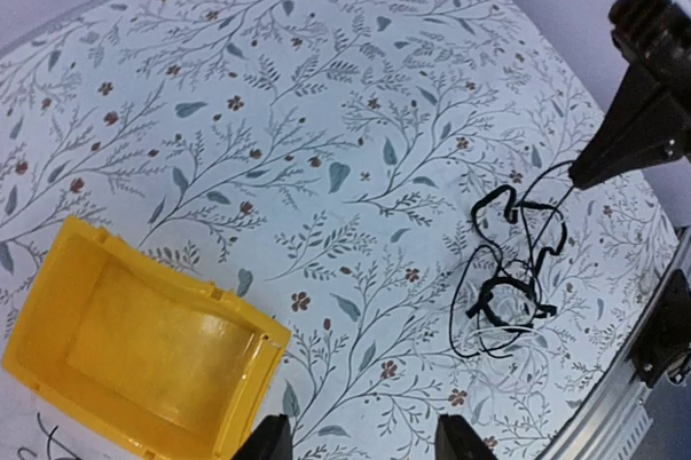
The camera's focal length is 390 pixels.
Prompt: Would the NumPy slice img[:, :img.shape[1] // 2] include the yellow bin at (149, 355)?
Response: Yes

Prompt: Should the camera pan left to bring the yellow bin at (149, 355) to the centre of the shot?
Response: Yes

